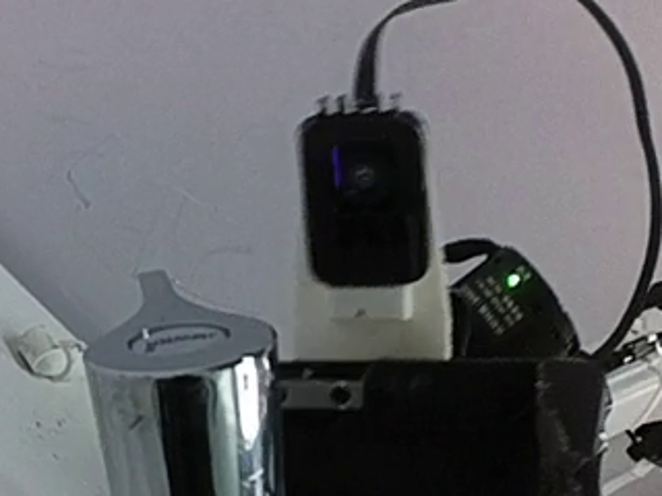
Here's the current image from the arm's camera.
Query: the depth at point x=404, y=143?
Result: The camera is 19.2cm from point x=404, y=143.
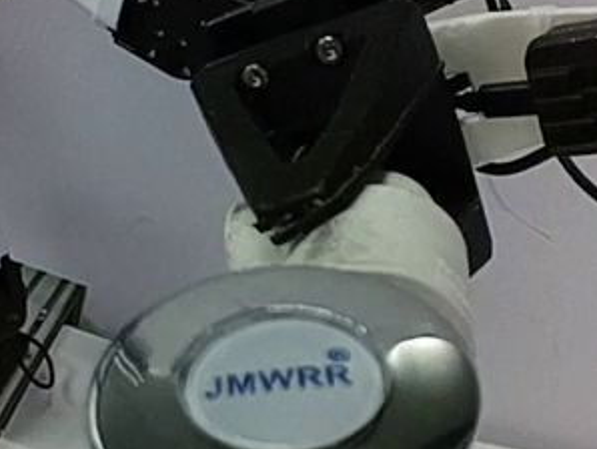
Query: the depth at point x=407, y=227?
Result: The camera is 12.1cm from point x=407, y=227.
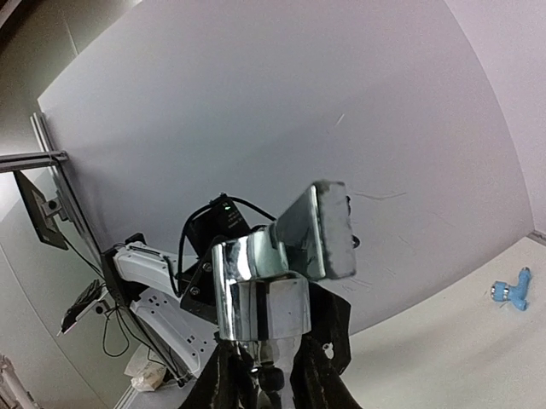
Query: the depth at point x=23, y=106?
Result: The camera is 103.2cm from point x=23, y=106.
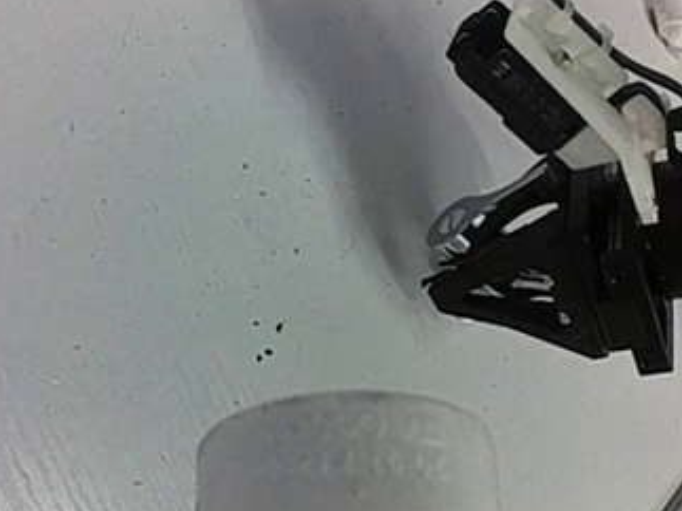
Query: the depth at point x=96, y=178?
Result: The camera is 24.3cm from point x=96, y=178.
